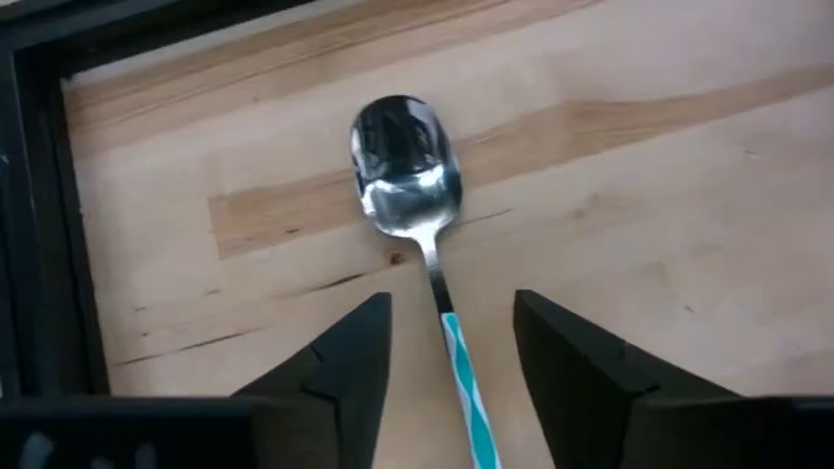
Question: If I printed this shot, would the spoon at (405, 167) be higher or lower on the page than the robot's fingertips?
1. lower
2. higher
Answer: 2

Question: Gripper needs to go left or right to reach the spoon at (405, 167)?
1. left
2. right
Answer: 1

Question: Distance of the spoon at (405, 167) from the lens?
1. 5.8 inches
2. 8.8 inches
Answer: 1

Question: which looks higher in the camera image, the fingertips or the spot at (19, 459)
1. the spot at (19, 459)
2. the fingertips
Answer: 2

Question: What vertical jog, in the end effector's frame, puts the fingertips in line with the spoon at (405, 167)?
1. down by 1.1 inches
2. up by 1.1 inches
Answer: 2

